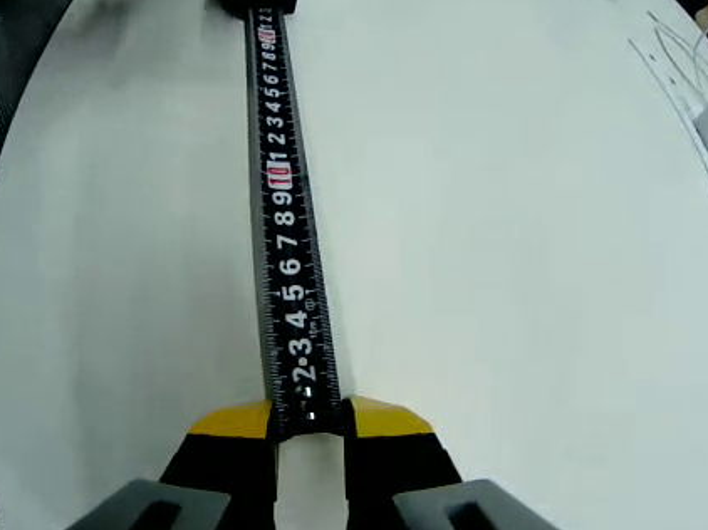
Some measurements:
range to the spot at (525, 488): 12.7cm
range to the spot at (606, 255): 16.2cm
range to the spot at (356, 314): 14.1cm
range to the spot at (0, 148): 14.4cm
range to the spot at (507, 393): 13.8cm
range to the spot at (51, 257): 13.1cm
